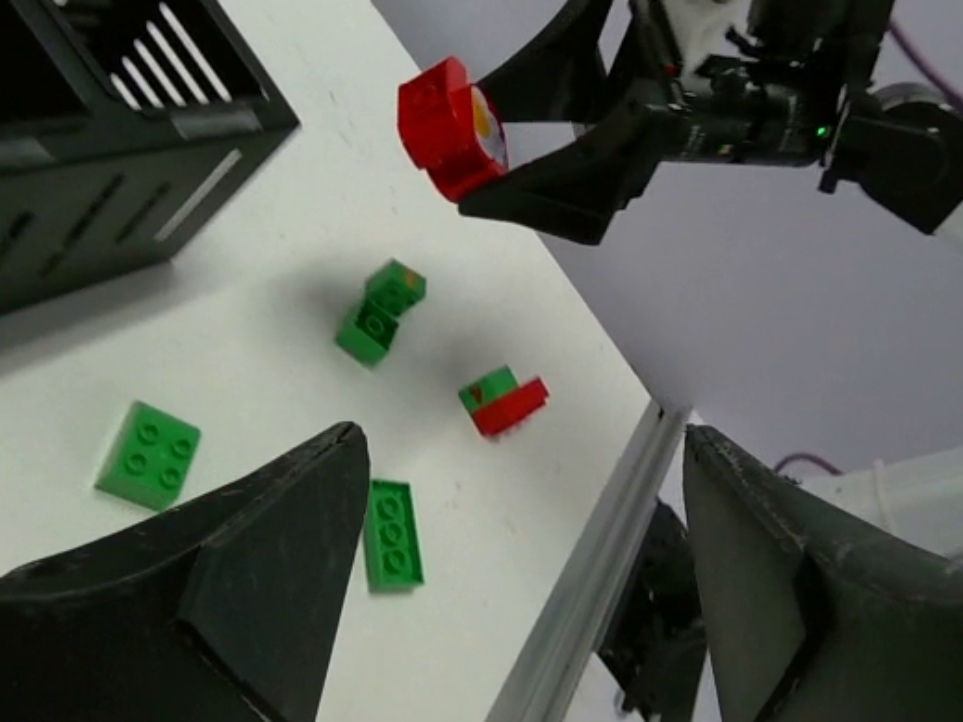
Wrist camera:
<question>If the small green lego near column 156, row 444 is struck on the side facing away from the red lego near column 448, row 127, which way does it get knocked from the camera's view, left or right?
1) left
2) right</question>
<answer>2) right</answer>
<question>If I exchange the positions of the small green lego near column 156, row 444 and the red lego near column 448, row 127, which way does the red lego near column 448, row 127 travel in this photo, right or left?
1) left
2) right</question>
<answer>1) left</answer>
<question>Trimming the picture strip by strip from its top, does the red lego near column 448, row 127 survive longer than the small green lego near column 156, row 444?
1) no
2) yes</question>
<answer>1) no</answer>
